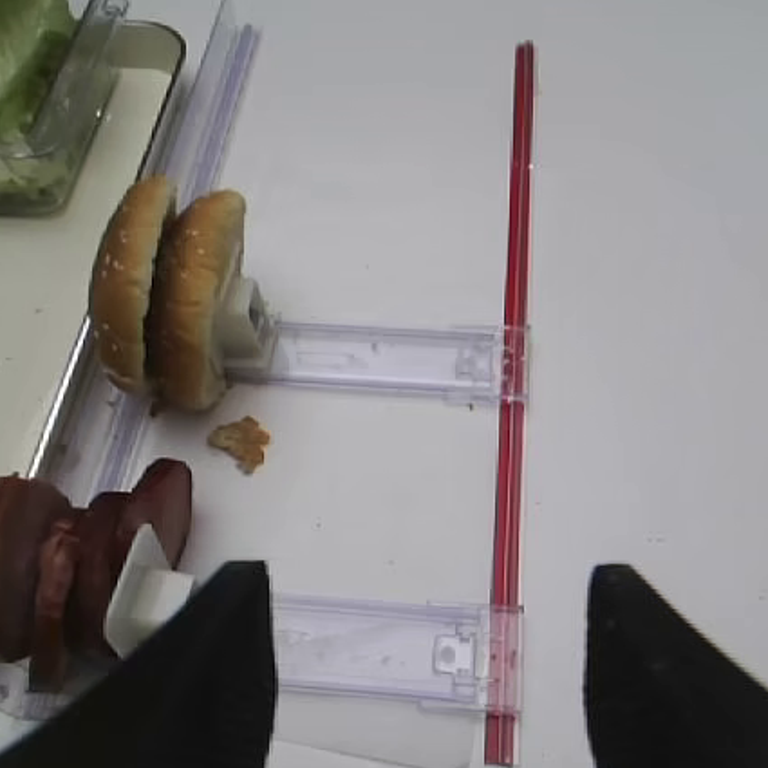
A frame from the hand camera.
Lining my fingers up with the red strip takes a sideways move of 33 mm right.
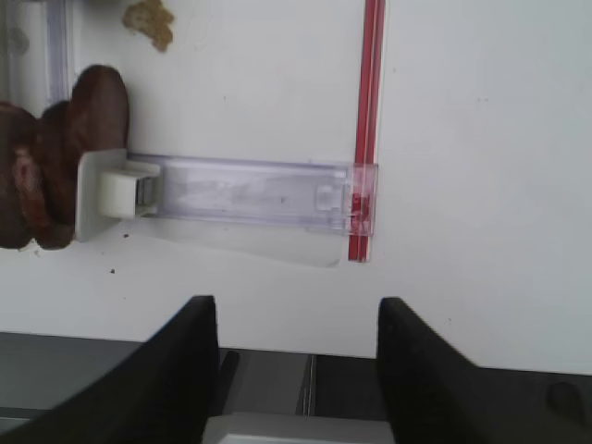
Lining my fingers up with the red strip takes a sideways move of 36 mm right.
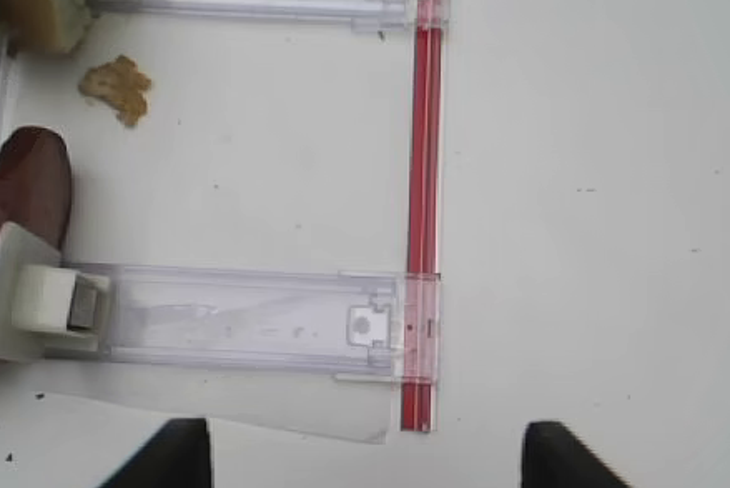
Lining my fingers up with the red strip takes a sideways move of 18 mm right.
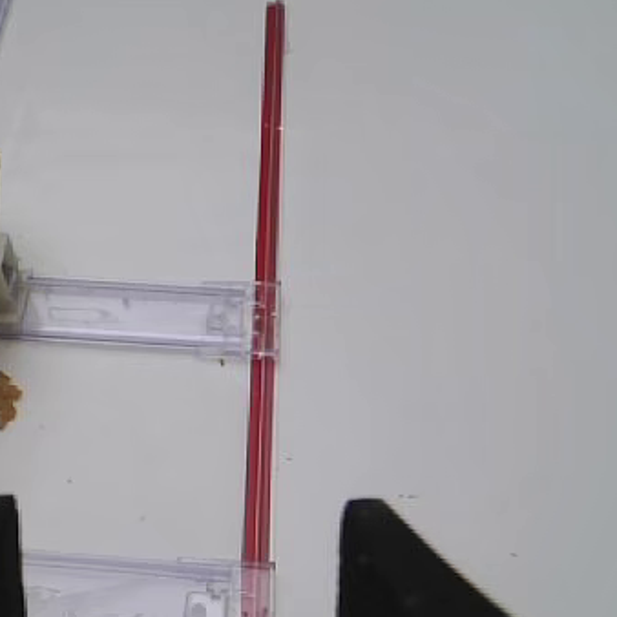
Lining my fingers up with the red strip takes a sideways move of 34 mm right.
